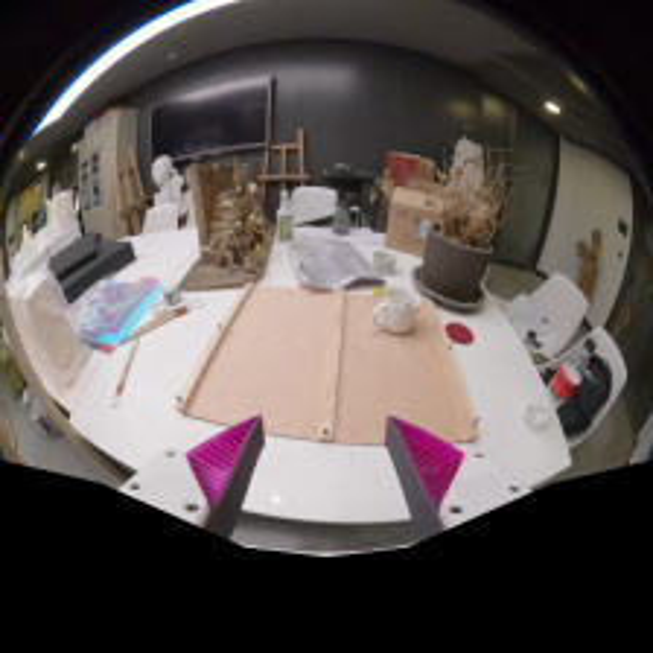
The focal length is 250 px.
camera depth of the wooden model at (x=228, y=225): 74 cm
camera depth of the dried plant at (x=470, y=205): 65 cm
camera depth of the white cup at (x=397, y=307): 55 cm
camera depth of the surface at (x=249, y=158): 216 cm
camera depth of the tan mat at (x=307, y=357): 54 cm
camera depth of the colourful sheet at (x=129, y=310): 62 cm
